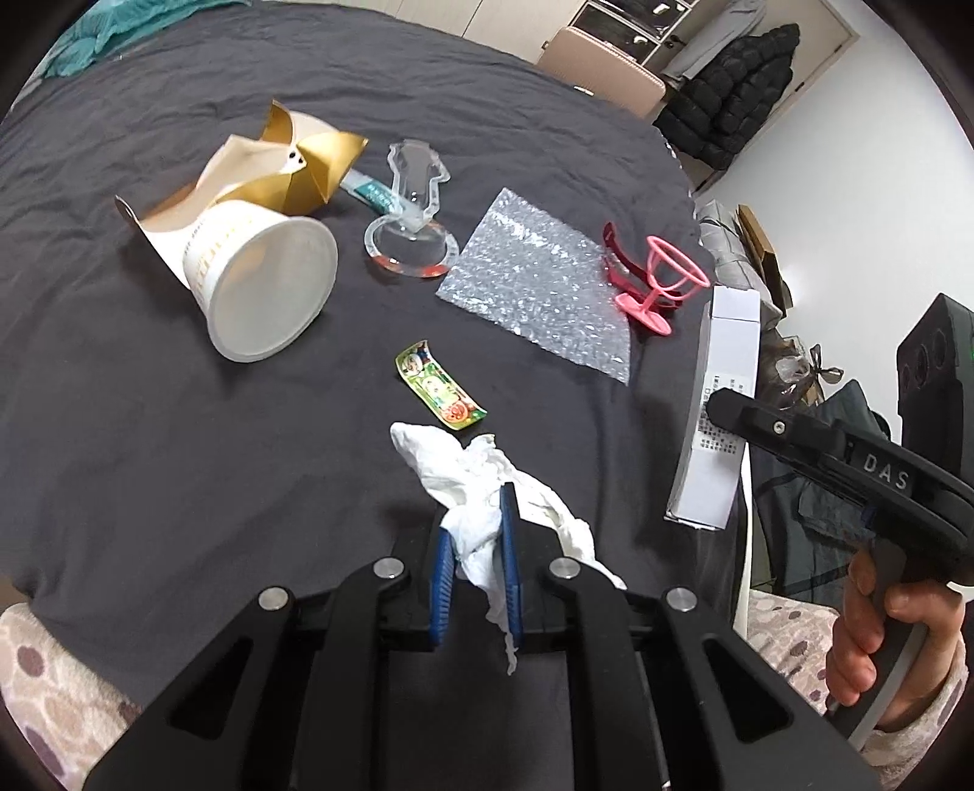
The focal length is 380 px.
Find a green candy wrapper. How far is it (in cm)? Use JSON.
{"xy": [439, 390], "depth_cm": 18.2}
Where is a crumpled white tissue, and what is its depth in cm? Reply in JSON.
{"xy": [481, 475], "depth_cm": 12.0}
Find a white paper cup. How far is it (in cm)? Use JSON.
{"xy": [262, 286], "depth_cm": 13.0}
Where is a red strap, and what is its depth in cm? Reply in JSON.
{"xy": [636, 271], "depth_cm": 28.4}
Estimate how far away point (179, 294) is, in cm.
14.4
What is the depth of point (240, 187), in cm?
14.1
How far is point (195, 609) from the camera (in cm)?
9.7
